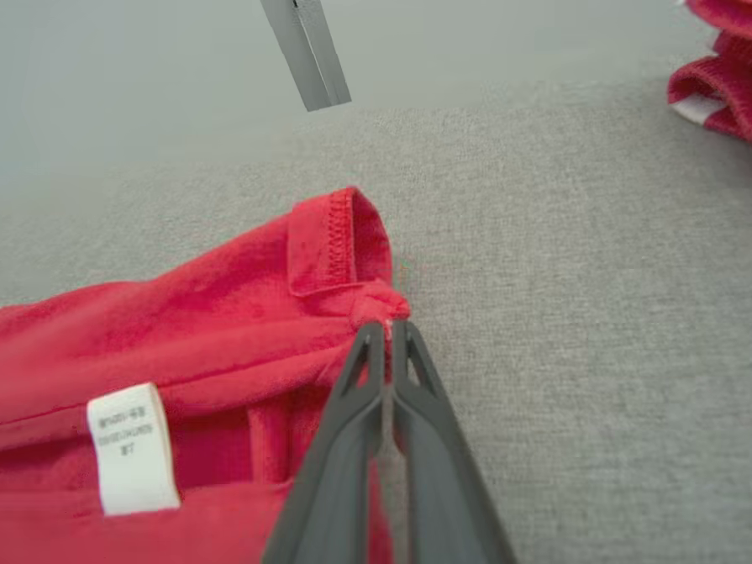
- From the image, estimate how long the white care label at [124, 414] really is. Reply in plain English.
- Roughly 0.032 m at its longest.
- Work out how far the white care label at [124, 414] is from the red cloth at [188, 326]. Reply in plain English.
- Straight line: 0.036 m.
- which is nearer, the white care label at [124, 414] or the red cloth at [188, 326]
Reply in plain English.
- Should be the white care label.
